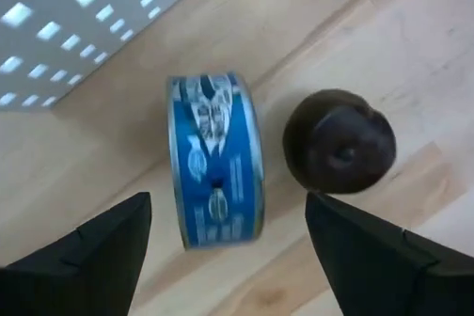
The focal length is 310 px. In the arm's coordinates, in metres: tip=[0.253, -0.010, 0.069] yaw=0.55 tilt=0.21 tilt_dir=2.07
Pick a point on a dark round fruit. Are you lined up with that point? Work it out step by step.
Dark round fruit: pixel (339, 135)
Going straight down, the gripper lands at: (230, 199)
Offset right in the image: about 0.055 m
Offset up in the image: about 0.021 m
Image right, in the arm's axes = (cos(yaw), sin(yaw)) = (cos(0.55), sin(0.55)) = (0.853, 0.523)
Image up, in the arm's axes = (-sin(yaw), cos(yaw)) = (-0.523, 0.853)
Move = offset right * image right + offset up * image up = 0.055 * (0.853, 0.523) + 0.021 * (-0.523, 0.853) = (0.036, 0.047) m
Goal = tip + move = (0.253, -0.010) + (0.036, 0.047) = (0.289, 0.037) m
Length of the move = sqrt(0.036^2 + 0.047^2) = 0.059 m
Lined up (within 0.02 m)? 0.059 >= 0.02, so no
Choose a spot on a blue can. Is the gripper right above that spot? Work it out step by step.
Blue can: pixel (213, 133)
Going straight down, the gripper lands at: (230, 199)
Offset right in the image: about -0.006 m
Offset up in the image: about 0.025 m
Image right, in the arm's axes = (cos(yaw), sin(yaw)) = (cos(0.55), sin(0.55)) = (0.853, 0.523)
Image up, in the arm's axes = (-sin(yaw), cos(yaw)) = (-0.523, 0.853)
Move = offset right * image right + offset up * image up = -0.006 * (0.853, 0.523) + 0.025 * (-0.523, 0.853) = (-0.018, 0.018) m
Goal = tip + move = (0.253, -0.010) + (-0.018, 0.018) = (0.235, 0.008) m
Length of the move = sqrt((-0.018)^2 + 0.018^2) = 0.025 m
Lined up (within 0.02 m)? 0.025 >= 0.02, so no
